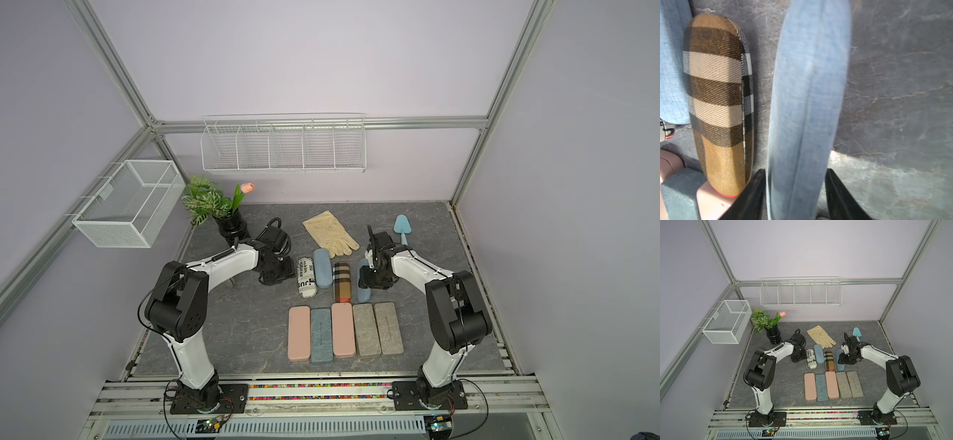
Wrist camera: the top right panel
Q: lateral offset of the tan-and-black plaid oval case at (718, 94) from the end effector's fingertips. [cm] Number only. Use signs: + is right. -5.5
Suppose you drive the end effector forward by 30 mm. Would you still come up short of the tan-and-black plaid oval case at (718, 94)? Nope
